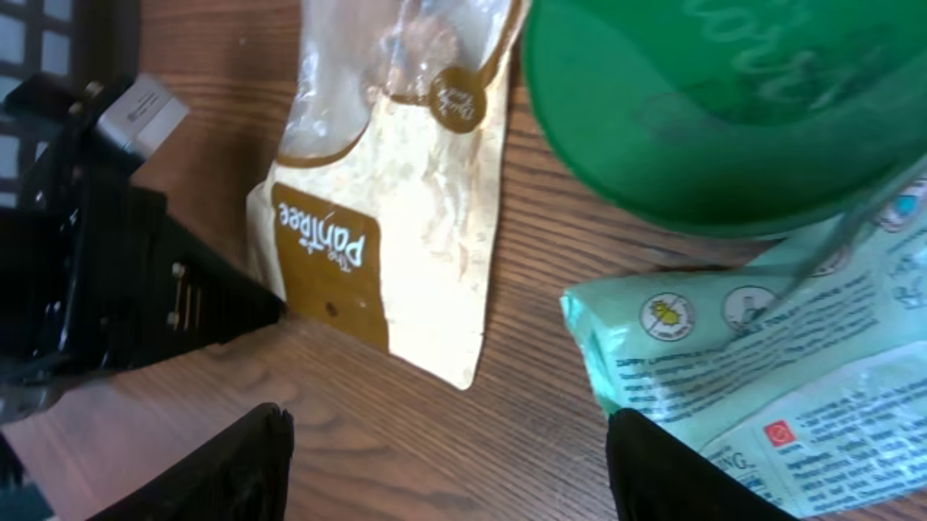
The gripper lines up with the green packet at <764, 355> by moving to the right.
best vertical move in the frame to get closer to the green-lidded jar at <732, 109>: up
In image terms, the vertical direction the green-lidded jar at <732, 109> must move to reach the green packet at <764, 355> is down.
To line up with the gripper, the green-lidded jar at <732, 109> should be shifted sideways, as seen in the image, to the left.
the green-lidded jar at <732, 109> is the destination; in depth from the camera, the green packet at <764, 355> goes closer
